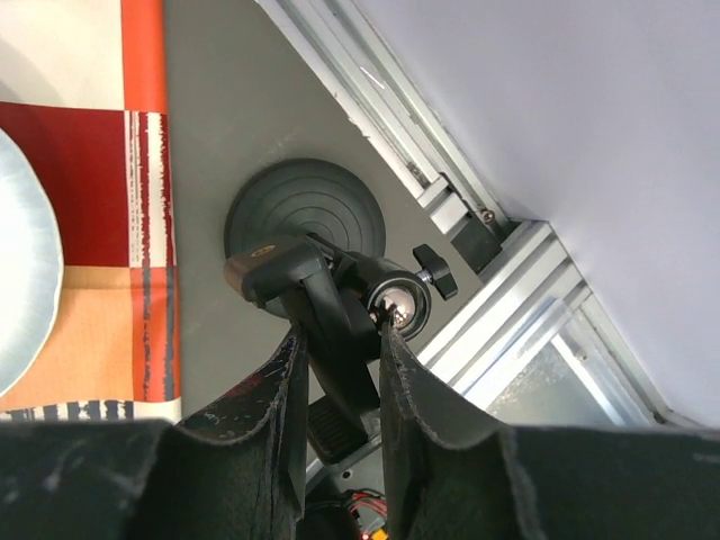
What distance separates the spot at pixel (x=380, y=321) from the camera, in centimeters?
approx. 14.4 centimeters

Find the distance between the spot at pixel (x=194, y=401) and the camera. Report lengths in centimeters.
approx. 31.2 centimeters

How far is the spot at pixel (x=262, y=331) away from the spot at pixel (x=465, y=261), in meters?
approx. 0.170 meters

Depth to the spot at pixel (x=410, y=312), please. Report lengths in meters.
approx. 0.149 meters

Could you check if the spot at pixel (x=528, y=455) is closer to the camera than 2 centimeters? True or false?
false

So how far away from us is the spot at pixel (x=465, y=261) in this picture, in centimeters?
approx. 36.2 centimeters

